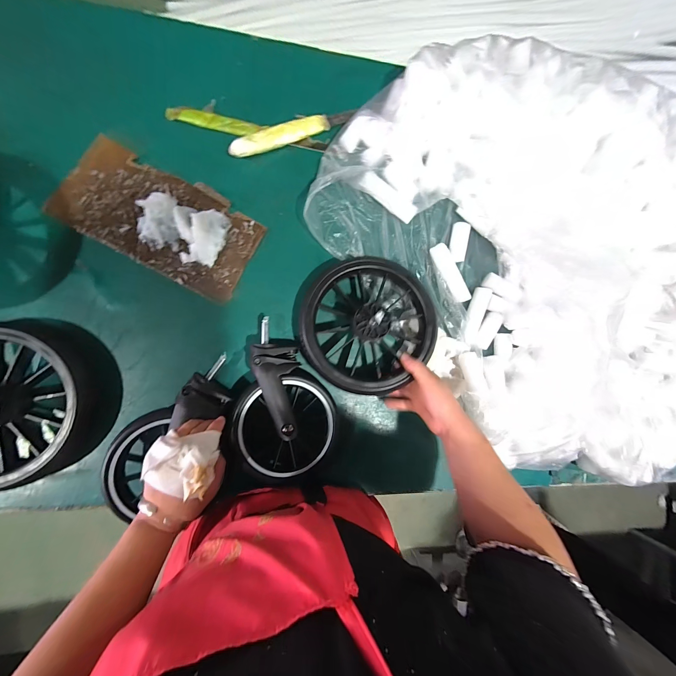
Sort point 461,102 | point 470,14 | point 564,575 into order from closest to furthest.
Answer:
point 564,575 → point 461,102 → point 470,14

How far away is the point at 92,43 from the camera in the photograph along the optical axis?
1.570 ft

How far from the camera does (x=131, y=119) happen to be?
1.657 feet

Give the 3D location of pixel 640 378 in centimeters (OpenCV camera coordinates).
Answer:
(55.7, 7.4, 53.5)

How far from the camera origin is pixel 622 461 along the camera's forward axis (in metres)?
0.488

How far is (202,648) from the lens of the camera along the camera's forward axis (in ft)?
0.599

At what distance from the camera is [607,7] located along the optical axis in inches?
36.65

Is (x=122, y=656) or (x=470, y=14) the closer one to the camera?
(x=122, y=656)

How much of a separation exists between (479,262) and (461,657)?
557 millimetres

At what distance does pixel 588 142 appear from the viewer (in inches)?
19.84

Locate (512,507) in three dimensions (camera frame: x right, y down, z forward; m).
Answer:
(0.209, 0.203, 0.347)

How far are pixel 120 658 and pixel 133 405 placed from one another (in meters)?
0.339

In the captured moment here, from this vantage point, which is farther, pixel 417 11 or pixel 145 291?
pixel 417 11

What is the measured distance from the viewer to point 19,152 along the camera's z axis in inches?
17.61

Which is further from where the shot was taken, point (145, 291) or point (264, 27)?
point (264, 27)

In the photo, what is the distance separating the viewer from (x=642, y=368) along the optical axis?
21.13 inches

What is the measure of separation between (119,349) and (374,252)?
0.455 m

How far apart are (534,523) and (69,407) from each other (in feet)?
2.034

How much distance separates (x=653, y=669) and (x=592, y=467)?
50.1 centimetres

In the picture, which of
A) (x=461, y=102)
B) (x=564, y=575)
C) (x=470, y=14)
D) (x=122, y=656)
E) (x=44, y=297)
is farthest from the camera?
(x=470, y=14)

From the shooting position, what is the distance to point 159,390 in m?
0.472

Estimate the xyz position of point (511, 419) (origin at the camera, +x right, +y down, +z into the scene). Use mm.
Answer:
(312, 147, 523)

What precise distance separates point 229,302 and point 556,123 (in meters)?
0.637
